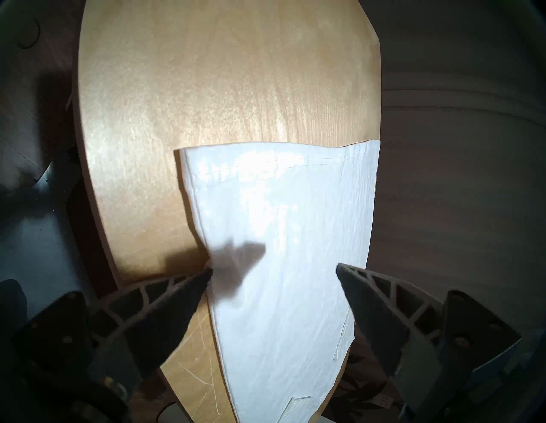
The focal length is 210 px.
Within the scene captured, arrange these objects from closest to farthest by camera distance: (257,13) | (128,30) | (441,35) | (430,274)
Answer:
(128,30), (257,13), (441,35), (430,274)

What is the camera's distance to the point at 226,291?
134 millimetres

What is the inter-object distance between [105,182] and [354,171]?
332 millimetres

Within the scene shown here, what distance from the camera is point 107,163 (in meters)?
0.071

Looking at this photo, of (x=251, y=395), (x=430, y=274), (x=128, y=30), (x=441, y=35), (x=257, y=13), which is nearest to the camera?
(x=128, y=30)

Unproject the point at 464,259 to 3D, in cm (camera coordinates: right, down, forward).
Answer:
(93.1, 23.7, 83.7)

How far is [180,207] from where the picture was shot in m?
0.101

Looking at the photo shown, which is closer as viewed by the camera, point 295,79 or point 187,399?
point 187,399

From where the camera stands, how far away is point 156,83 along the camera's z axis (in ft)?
0.263

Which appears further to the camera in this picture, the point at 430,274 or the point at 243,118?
the point at 430,274

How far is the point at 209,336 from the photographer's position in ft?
0.424

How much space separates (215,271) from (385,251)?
116.8 centimetres

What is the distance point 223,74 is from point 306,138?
0.341 feet

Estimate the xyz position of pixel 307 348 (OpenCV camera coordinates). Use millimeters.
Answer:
(58, 208, 293)

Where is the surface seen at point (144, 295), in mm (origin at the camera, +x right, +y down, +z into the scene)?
(-47, 32, 73)

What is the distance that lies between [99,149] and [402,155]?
1.108 metres

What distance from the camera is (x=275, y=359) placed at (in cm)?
21.2

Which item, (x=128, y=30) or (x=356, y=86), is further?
(x=356, y=86)

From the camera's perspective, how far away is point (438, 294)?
945 mm

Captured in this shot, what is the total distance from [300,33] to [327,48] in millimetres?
62

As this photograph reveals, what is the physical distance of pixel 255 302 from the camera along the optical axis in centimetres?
16.4

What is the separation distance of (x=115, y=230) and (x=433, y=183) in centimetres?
113.1

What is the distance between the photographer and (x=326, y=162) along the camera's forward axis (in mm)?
235
